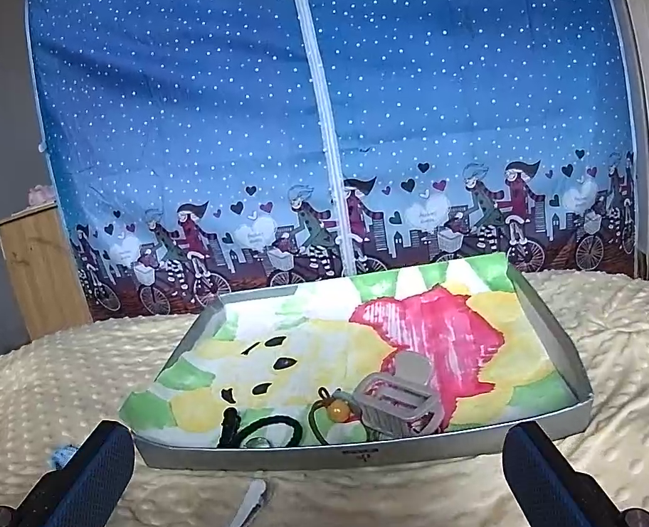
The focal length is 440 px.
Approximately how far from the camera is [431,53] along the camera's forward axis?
839 millimetres

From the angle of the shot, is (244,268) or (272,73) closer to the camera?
(272,73)

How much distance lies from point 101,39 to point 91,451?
116.8 cm

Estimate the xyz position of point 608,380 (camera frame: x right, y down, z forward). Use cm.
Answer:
(23.0, 8.9, 28.9)

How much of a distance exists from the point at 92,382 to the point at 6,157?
91.13 inches

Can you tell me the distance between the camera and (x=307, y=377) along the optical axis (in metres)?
0.383

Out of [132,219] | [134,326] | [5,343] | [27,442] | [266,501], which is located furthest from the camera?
[5,343]

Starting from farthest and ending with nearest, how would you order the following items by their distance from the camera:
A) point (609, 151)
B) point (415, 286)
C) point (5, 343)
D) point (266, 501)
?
point (5, 343), point (609, 151), point (415, 286), point (266, 501)

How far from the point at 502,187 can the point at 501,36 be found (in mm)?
337

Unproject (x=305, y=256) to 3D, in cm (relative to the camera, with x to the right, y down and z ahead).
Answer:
(-4.2, -1.6, 97.2)

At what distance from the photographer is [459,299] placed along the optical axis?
1.482 feet

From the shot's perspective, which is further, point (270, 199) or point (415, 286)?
point (270, 199)

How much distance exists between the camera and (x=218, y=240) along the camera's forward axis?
39.14 inches

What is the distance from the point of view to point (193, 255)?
1.013m

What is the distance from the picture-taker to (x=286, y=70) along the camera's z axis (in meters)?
0.890

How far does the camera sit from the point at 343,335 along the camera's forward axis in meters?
0.443

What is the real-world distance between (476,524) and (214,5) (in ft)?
3.485

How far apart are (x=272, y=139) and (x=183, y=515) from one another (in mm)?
811

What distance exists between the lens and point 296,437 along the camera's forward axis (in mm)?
307

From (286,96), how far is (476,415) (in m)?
0.794

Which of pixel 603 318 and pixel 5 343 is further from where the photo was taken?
pixel 5 343

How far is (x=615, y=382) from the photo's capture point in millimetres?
284

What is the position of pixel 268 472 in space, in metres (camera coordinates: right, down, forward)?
(-0.038, 0.144, 0.277)
